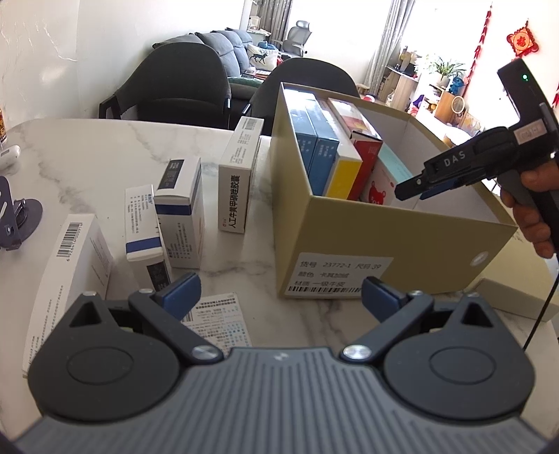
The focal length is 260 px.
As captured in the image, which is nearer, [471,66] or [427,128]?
[427,128]

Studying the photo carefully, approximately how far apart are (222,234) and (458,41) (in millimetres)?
3965

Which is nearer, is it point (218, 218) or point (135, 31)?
point (218, 218)

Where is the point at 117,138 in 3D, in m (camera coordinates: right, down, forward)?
(-0.283, -0.134, 0.371)

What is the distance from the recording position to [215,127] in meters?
1.069

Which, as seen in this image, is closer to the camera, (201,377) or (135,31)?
(201,377)

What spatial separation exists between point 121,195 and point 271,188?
195mm

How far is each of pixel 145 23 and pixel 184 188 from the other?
1.218 metres

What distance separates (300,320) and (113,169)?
31.3 cm

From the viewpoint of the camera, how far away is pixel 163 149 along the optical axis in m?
0.365

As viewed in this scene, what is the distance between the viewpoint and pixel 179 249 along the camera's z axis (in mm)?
205

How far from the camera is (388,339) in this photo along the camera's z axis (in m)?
0.064

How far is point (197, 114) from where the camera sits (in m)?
1.032

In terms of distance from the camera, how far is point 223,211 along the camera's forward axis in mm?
249

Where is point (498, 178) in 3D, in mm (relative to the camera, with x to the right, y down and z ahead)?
(189, -32, 166)

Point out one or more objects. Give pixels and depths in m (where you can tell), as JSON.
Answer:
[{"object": "printed leaflet", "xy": [219, 321], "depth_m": 0.176}, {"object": "tallest", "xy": [241, 174], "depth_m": 0.222}, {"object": "open tan cardboard box", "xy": [384, 238], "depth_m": 0.173}, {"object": "dark phone stand", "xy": [17, 217]}, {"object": "teal-topped pack", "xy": [394, 163], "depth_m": 0.301}]

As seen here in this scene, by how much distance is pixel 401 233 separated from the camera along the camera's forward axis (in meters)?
0.172

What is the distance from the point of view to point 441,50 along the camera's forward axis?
269.9 cm
